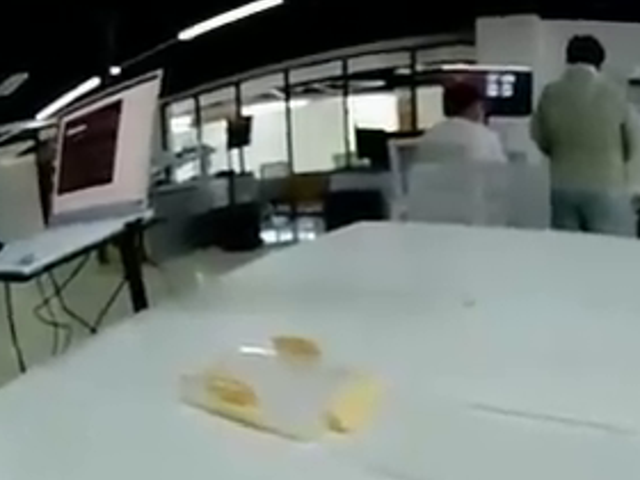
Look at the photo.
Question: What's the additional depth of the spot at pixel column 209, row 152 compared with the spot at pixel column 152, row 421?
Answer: 5.67 meters

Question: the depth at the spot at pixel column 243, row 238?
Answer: 5.30 meters

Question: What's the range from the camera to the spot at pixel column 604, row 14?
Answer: 4.48 meters

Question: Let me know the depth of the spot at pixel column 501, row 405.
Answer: 0.36 meters

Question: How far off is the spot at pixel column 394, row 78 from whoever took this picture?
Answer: 5.97 meters

